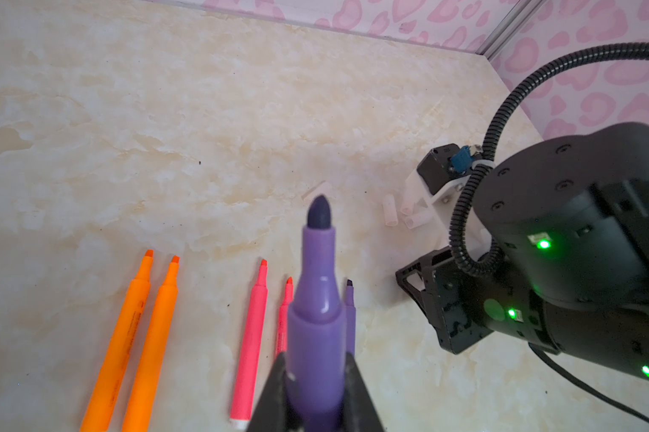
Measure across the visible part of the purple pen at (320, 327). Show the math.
Actual size ≈ 1.3 cm
Edges: (287, 327), (345, 328)
Size in the image = √((345 − 287)² + (328 − 327)²) = 58 px
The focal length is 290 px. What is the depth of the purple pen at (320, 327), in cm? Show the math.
Distance = focal length × actual size / size in the image = 290 × 1.3 / 58 = 6.5 cm
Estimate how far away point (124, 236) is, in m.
0.25
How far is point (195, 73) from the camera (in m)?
0.36
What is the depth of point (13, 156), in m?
0.25
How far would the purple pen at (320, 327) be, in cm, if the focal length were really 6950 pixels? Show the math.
Distance = focal length × actual size / size in the image = 6950 × 1.3 / 58 = 155.8 cm
